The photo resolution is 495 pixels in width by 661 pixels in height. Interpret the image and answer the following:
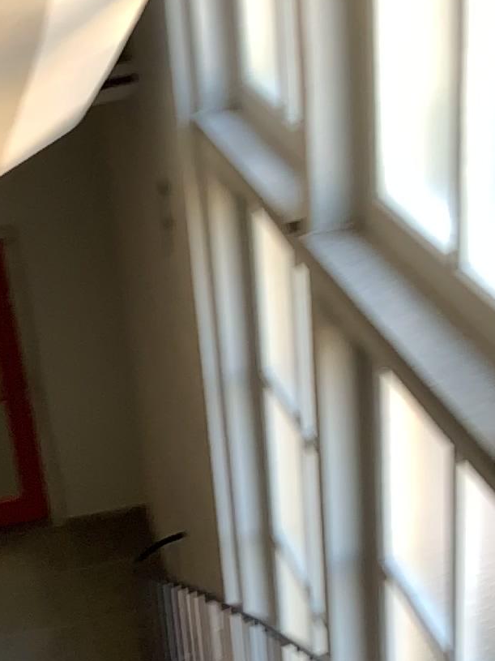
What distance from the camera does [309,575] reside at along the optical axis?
15.5ft

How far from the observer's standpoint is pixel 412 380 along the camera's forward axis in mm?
3269

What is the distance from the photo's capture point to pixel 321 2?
154 inches

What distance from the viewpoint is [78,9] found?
4.10 metres

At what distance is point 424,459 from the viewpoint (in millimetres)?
4066

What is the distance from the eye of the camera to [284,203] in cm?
456

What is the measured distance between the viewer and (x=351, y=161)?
12.9 ft

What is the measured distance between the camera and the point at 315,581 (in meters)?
4.67

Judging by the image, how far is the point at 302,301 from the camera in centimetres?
442
